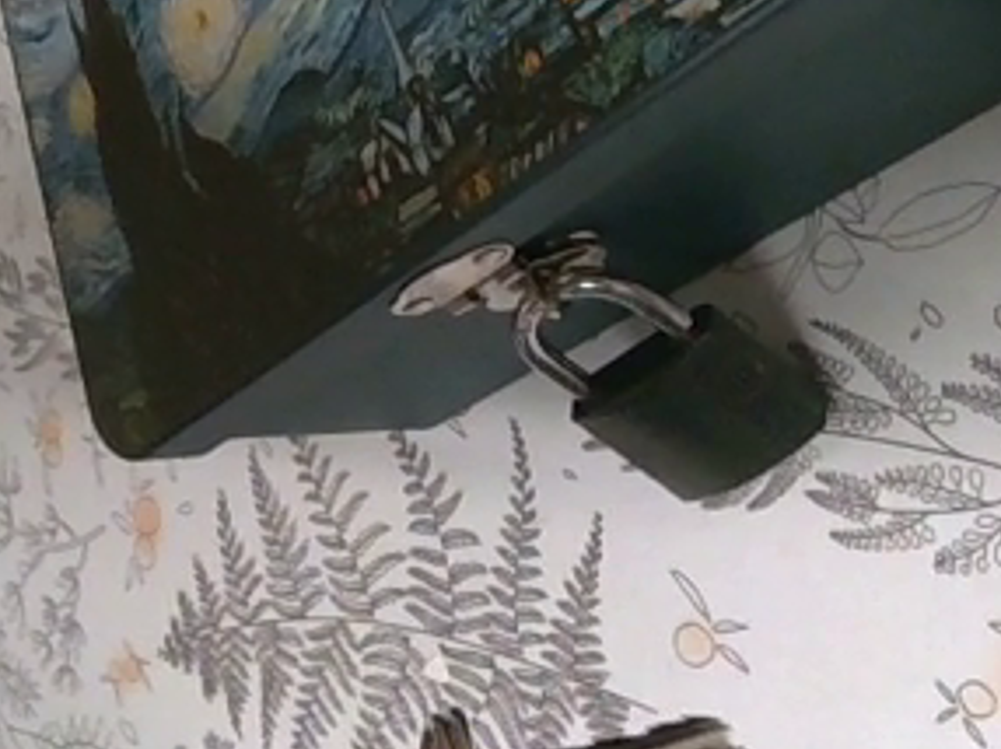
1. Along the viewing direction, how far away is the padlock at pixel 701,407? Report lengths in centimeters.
Maybe 21.8 cm.
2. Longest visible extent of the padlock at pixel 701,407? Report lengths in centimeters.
close to 5.1 cm
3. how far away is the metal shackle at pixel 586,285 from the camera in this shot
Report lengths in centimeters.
It's about 21.0 cm away.
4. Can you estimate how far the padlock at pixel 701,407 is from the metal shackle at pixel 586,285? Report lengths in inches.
Approximately 1.1 in.
